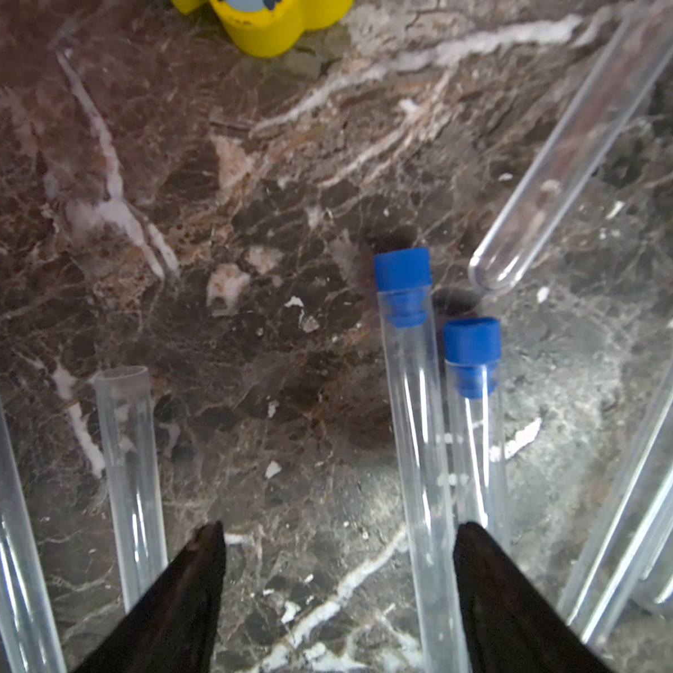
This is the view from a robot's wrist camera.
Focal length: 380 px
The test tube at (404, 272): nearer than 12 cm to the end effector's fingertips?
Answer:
yes
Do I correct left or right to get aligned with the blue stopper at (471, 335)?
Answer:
Easy: right.
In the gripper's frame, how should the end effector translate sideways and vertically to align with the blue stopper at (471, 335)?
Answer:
It's 3.7 cm right and 4.0 cm up.
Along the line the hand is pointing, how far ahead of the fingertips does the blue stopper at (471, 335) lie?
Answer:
2.9 cm forward.
